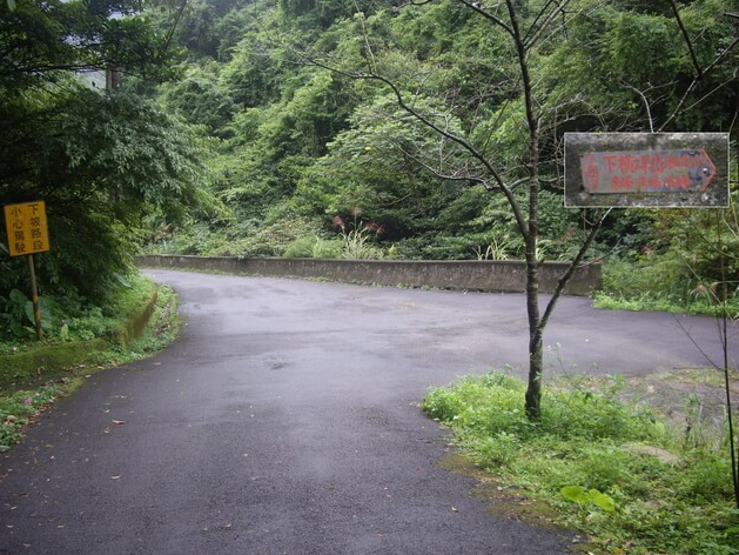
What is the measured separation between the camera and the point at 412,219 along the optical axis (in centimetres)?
2370

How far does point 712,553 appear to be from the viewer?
3.09m

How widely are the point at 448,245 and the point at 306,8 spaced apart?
846 inches

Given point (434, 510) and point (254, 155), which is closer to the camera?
point (434, 510)

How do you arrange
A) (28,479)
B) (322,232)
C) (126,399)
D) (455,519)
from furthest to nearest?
(322,232)
(126,399)
(28,479)
(455,519)

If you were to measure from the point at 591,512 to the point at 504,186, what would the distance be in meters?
2.62

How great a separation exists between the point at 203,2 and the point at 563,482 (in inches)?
1953

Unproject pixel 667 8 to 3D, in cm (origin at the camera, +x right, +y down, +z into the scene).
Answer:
(773, -695, 1528)

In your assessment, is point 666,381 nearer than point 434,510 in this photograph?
No

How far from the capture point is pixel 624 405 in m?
6.14

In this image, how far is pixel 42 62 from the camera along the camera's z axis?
9035 mm

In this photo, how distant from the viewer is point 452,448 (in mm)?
5168

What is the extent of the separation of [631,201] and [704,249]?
29.1ft

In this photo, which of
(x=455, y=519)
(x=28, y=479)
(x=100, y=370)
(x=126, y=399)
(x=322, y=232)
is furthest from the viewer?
(x=322, y=232)

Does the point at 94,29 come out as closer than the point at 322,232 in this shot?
Yes

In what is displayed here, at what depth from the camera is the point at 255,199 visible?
113ft

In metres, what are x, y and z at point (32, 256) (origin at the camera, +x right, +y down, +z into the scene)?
(-5.18, -0.32, 9.07)

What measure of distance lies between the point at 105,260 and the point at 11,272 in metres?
1.76

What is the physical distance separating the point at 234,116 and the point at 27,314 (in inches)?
1266

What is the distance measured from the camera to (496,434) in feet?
17.1

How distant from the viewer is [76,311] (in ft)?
33.5

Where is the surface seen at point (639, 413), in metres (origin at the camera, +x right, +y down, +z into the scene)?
(2.47, 1.24, 5.40)

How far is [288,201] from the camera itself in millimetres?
31113
